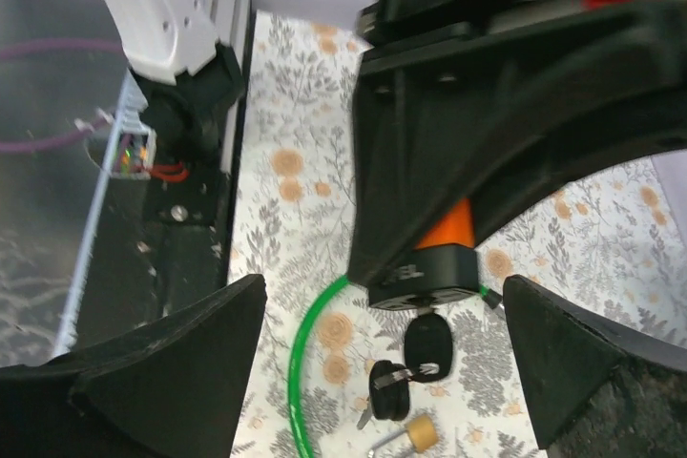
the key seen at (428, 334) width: 19 mm
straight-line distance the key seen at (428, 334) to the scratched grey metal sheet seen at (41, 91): 541 mm
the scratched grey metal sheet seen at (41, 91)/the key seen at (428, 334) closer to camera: the key
